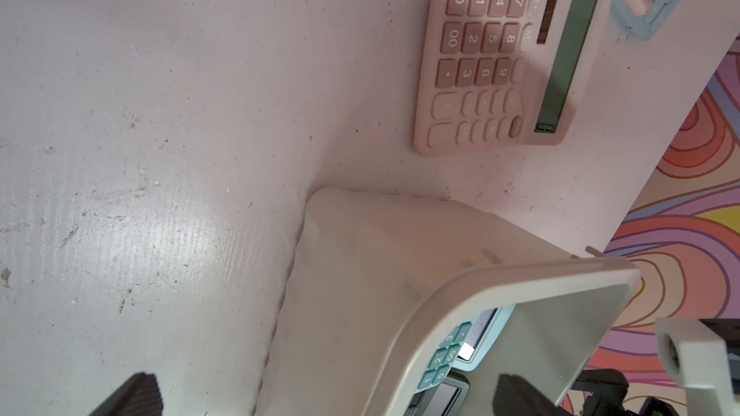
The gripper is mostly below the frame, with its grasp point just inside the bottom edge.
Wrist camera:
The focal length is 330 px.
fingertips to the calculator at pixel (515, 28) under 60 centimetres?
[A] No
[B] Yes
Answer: B
